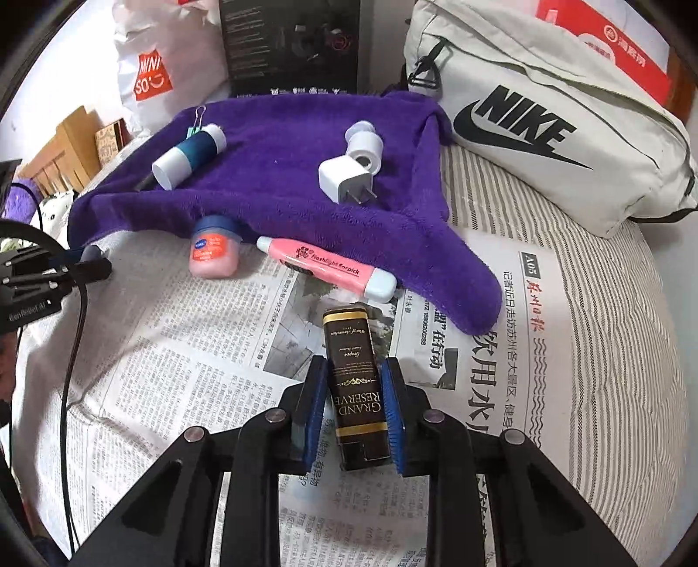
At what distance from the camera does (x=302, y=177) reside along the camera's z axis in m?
0.200

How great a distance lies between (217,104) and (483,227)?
35.6cm

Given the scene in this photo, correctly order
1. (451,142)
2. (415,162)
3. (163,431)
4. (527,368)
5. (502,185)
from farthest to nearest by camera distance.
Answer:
(451,142)
(502,185)
(415,162)
(527,368)
(163,431)

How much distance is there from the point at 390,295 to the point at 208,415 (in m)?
0.114

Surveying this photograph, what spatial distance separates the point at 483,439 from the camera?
0.218ft

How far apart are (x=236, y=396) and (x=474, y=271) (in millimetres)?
133

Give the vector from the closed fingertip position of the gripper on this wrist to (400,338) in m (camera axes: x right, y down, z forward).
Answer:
(0.022, -0.015, 0.008)

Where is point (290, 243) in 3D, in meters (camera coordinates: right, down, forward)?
(-0.038, -0.032, 0.153)

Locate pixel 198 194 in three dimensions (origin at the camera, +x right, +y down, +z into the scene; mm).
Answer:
(-99, -65, 141)

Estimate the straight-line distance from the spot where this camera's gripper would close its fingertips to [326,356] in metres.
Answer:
0.017

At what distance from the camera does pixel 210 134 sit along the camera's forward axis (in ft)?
0.651

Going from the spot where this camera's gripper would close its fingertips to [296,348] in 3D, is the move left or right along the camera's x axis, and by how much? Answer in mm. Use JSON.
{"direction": "left", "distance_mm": 31}

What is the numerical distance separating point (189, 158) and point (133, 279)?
0.398 feet

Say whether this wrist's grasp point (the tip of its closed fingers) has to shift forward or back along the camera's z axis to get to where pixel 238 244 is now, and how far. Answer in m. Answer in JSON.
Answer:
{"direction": "forward", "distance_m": 0.022}

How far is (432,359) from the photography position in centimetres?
13.0

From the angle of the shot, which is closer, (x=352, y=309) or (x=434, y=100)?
(x=352, y=309)

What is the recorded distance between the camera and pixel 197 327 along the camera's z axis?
13.6cm

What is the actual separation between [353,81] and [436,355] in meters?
0.367

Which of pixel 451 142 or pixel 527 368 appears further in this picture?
pixel 451 142

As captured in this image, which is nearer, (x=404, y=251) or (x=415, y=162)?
(x=404, y=251)

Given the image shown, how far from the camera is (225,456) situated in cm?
6.2

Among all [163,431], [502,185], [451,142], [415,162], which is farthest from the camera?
[451,142]

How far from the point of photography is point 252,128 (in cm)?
26.0

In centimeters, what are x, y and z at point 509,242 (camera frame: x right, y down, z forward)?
(11.0, -3.9, 16.6)

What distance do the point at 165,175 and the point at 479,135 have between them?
0.303 metres

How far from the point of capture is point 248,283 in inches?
6.03

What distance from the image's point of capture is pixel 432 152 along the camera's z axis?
0.174m
